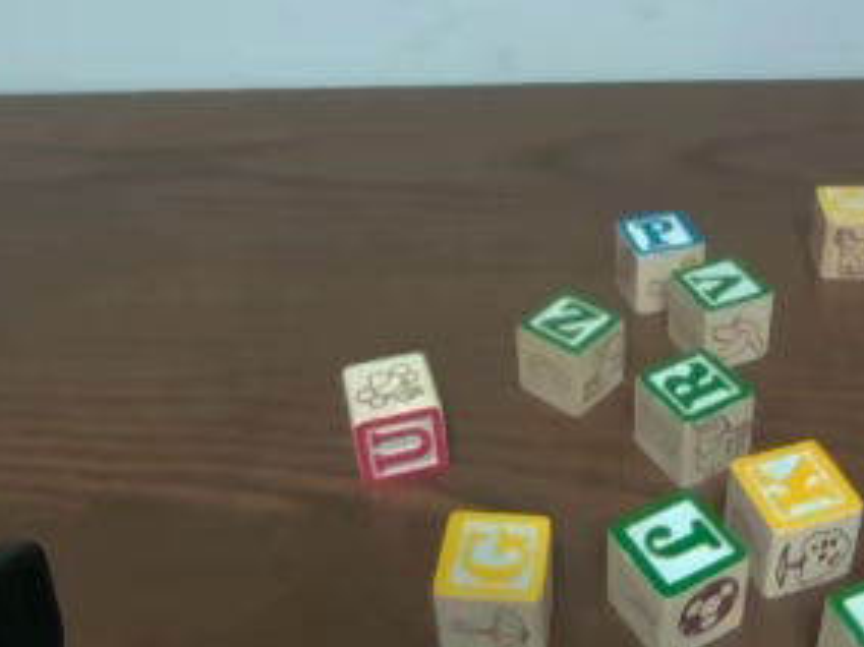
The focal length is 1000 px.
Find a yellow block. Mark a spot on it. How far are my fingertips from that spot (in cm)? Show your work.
Where the fingertips would meet: pixel (519, 599), depth ~ 9.5 cm
Yellow block: pixel (496, 584), depth ~ 27.0 cm
Ahead = object depth - fingertip depth = 27.0 - 9.5 = 17.5 cm
Right of the fingertips ~ -0.8 cm
Down from the fingertips ~ 5.8 cm
Straight-line distance = sqrt(ahead**2 + right**2 + down**2) = sqrt(17.5**2 + (-0.8)**2 + 5.8**2) = 18.5 cm
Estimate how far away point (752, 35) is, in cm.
60.4
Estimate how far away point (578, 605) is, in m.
0.298
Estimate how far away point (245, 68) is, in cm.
63.3
